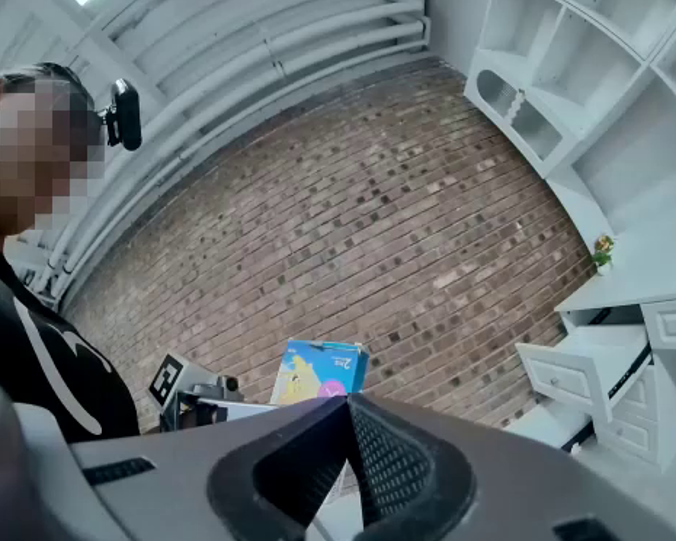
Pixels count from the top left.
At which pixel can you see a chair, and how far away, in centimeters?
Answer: I'd need a view that shows the chair, and this one doesn't.
Farther one, the point at (396, 210) or the box @ (316, 370)?
Answer: The point at (396, 210) is deeper.
Work out how far the point at (465, 290) is from the camera's viewpoint.
Answer: About 86.8 cm from the camera.
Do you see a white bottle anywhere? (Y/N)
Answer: N.
Based on this photo, what's the distance between the point at (545, 229) and the point at (419, 220)?
Answer: roughly 67.1 cm
